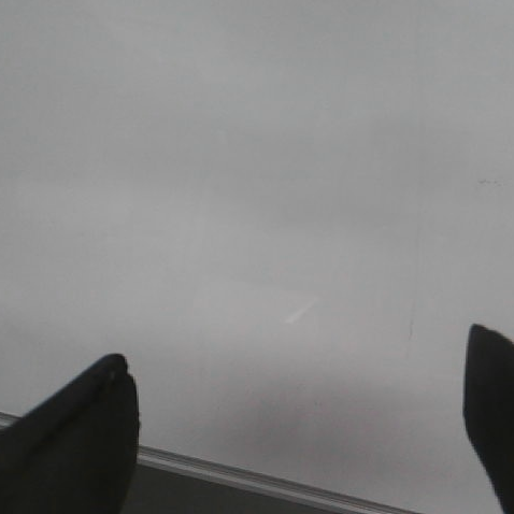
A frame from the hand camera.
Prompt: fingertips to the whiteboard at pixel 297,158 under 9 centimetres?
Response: No

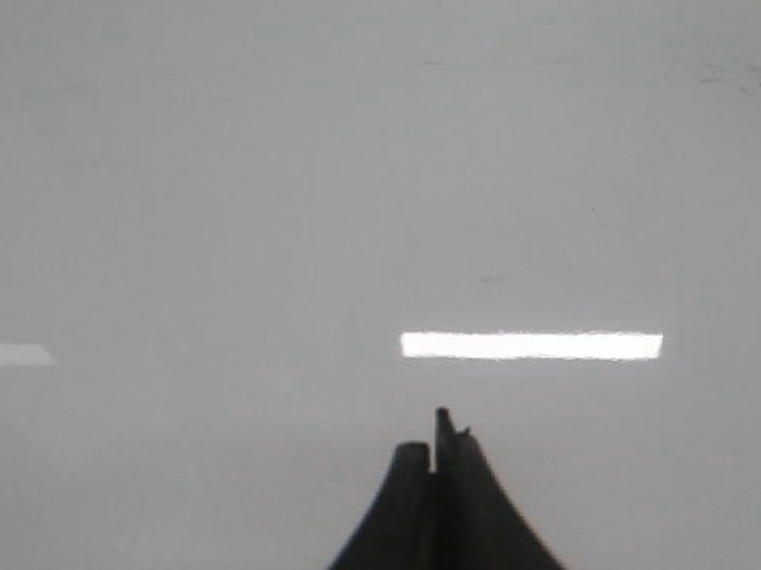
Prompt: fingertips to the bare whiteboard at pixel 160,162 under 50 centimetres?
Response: Yes

